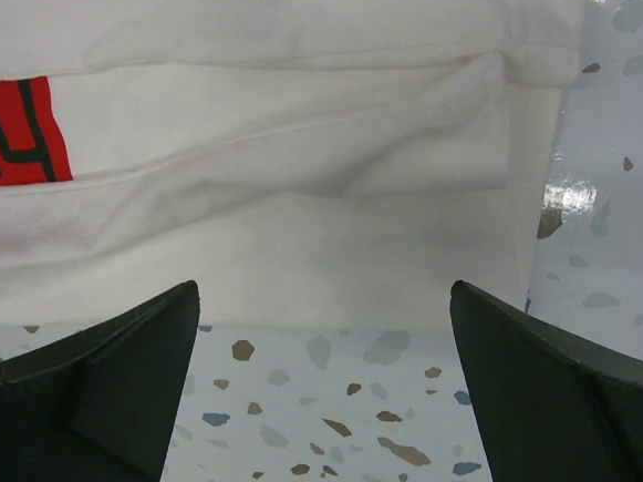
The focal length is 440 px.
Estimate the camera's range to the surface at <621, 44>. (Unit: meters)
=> About 0.14 m
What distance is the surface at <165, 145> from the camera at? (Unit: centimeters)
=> About 20 cm
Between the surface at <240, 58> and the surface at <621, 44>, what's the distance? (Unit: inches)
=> About 5 in
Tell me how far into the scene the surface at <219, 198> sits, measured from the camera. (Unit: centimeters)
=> About 20 cm
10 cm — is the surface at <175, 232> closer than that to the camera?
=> No
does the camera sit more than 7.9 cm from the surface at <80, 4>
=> Yes
